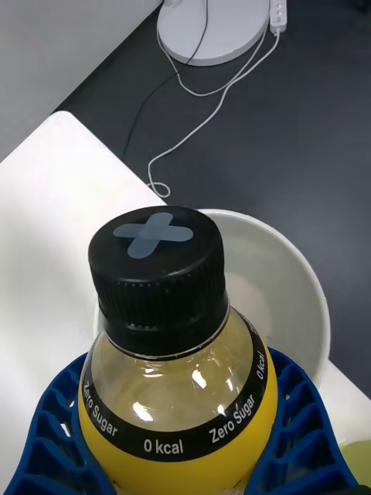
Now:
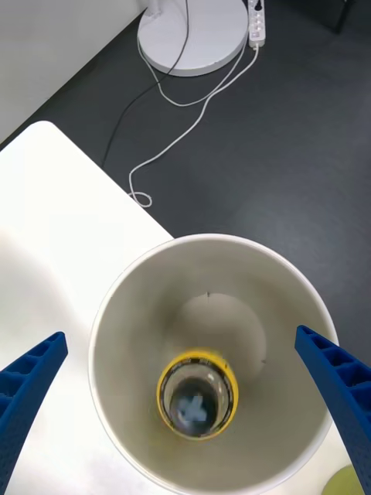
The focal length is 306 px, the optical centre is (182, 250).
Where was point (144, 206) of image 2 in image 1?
[163, 196]
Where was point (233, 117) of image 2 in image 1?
[252, 105]
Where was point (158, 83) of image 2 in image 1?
[177, 73]
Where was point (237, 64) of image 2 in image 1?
[258, 50]
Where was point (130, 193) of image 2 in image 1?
[149, 184]
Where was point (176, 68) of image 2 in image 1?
[195, 58]
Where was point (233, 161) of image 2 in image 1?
[252, 150]
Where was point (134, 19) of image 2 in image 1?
[153, 11]
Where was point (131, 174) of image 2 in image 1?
[149, 165]
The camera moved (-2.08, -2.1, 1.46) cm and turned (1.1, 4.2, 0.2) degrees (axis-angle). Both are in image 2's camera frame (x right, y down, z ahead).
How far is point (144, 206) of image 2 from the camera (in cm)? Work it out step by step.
Match in image 1: (163, 196)
Lens distortion: small
Without the rotation = (163, 196) rotated by (-1.1, -4.2, -0.2) degrees = (140, 202)
Parallax in x = 140 − 144 = -4 px, too small to triangulate
Depth by eye ≈ 137.3 cm
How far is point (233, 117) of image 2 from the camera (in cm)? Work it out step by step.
Match in image 1: (252, 105)
Lens distortion: small
Without the rotation = (252, 105) rotated by (-1.1, -4.2, -0.2) degrees = (228, 114)
Parallax in x = 228 − 233 = -5 px, too small to triangulate
Depth by eye ≈ 144.5 cm
